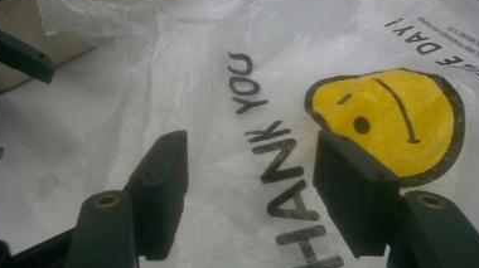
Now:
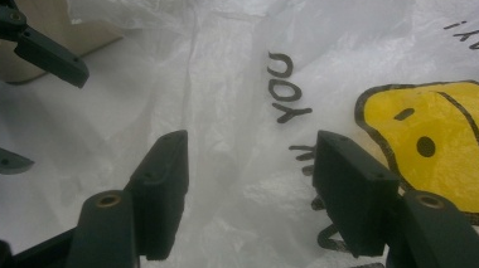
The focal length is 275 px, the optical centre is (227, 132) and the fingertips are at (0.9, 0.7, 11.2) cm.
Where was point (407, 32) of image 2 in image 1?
[355, 30]
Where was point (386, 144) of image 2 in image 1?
[326, 124]
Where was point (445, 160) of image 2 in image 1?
[378, 135]
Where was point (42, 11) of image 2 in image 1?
[17, 24]
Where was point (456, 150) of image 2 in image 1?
[387, 126]
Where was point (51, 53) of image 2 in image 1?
[16, 50]
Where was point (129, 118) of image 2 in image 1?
[102, 118]
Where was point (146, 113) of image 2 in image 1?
[118, 113]
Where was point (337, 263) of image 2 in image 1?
[284, 228]
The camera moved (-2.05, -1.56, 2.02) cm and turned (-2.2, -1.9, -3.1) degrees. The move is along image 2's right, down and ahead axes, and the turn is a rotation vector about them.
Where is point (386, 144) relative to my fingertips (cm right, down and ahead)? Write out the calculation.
Same point in image 1: (326, 124)
Lens distortion: small
Corrected for the turn = (326, 124) rotated by (2.2, 1.9, 3.1) degrees = (337, 119)
Parallax in x = 337 - 386 = -49 px
Pixels from centre = 337 - 227 = 110 px
Depth = (focal length * move right - pixels from centre * move ahead) / parallax = (275 * (-2.05) - 110 * 2.02) / (-49) = (-563.75 - 222.2) / (-49) = -785.95 / (-49) = 16.0 cm
Right of the camera = (x - centre x) * depth / focal length = (386 - 227) * 16.0 / 275 = 9.3 cm
Down from the camera = (y - centre y) * depth / focal length = (144 - 132) * 16.0 / 275 = 0.7 cm
Offset = (right, down, depth) - fingertips = (9.3, 0.7, 16.0) - (0.9, 0.7, 11.2) = (8.4, 0.0, 4.8) cm
Between the fingers? no
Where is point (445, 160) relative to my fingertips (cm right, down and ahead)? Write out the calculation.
Same point in image 1: (378, 135)
Lens distortion: small
Corrected for the turn = (378, 135) rotated by (2.2, 1.9, 3.1) degrees = (390, 133)
Parallax in x = 390 - 445 = -55 px
Pixels from centre = 390 - 227 = 163 px
Depth = (focal length * move right - pixels from centre * move ahead) / parallax = (275 * (-2.05) - 163 * 2.02) / (-55) = (-563.75 - 329.26) / (-55) = -893.01 / (-55) = 16.2 cm
Right of the camera ~ 13.0 cm
Down from the camera ~ 1.7 cm
Offset = (right, down, depth) - fingertips = (13.0, 1.7, 16.2) - (0.9, 0.7, 11.2) = (12.1, 1.0, 5.0) cm
Between the fingers? no
